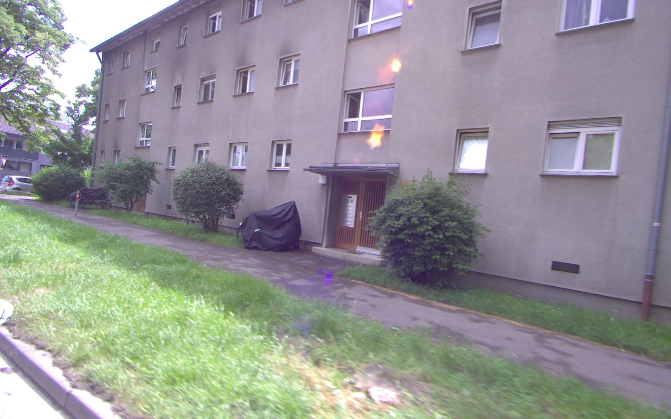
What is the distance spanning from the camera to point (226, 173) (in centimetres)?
1103

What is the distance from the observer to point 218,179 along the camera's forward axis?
1069 cm

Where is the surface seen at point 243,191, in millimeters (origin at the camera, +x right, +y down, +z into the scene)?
(-3482, -984, 12773)

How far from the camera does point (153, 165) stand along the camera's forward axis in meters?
15.6

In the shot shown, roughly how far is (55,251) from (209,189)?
4.89 metres

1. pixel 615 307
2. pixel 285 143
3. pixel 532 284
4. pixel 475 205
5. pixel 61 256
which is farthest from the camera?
pixel 285 143

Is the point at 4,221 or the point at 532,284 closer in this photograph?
the point at 532,284

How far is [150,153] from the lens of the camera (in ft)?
56.8

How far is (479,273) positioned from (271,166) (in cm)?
757

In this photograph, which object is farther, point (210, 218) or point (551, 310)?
point (210, 218)

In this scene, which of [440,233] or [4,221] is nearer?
[440,233]

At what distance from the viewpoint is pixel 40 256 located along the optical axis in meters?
5.48

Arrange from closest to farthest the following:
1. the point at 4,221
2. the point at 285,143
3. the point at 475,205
the point at 475,205 → the point at 4,221 → the point at 285,143

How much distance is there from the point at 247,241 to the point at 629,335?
26.0ft

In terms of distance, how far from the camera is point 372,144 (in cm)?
959

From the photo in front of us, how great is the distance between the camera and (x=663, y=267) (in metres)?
5.86

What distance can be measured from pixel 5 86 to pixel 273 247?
19982 millimetres

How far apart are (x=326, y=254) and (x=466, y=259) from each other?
177 inches

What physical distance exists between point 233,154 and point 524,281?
1083cm

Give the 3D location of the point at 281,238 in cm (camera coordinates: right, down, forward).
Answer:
(-154, 53, 956)

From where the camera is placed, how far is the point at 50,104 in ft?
70.0

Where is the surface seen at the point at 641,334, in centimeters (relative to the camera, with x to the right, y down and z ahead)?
(428, 157, 485)

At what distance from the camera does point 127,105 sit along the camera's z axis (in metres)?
19.3
